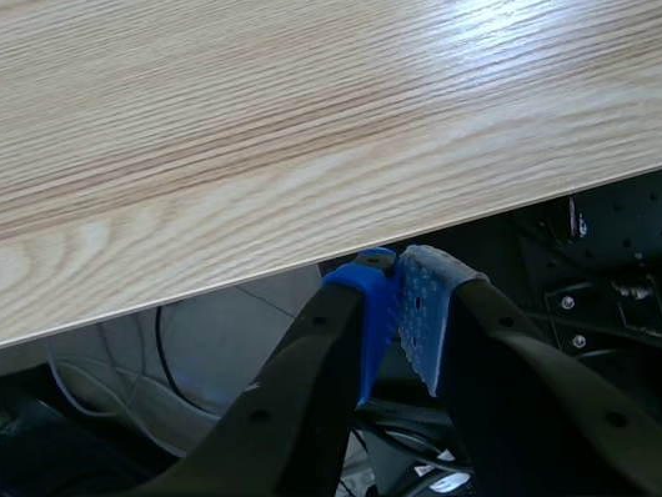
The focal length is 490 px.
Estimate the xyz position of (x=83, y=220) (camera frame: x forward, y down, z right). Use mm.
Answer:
(179, -10, -88)

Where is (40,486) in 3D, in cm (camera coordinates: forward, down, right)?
(80.0, 37.8, -46.0)

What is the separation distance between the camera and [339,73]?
0.563 feet

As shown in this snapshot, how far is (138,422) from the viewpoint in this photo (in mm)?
871

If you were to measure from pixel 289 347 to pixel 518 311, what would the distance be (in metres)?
0.04

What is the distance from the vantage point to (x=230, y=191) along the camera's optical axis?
17.3cm

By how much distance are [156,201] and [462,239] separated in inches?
10.24

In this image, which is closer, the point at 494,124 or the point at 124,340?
the point at 494,124

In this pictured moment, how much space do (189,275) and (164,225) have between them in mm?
20

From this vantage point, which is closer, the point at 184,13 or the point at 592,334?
the point at 184,13

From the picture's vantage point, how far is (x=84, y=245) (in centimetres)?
17.8

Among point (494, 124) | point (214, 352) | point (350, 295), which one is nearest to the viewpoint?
point (350, 295)

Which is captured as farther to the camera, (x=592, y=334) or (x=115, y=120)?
(x=592, y=334)

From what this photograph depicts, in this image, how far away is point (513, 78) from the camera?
6.46 inches

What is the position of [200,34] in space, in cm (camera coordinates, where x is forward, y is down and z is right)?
(17.8, -7.7, -4.7)

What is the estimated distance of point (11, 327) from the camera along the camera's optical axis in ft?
0.59

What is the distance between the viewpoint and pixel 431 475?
1.159 feet

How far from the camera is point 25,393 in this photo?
81.2 cm

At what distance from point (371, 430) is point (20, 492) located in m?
0.73

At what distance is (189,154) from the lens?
0.577 ft

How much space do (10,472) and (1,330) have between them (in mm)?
811

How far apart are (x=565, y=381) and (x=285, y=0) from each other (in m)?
0.16

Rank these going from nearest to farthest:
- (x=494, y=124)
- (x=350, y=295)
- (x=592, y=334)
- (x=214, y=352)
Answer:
(x=350, y=295) < (x=494, y=124) < (x=592, y=334) < (x=214, y=352)
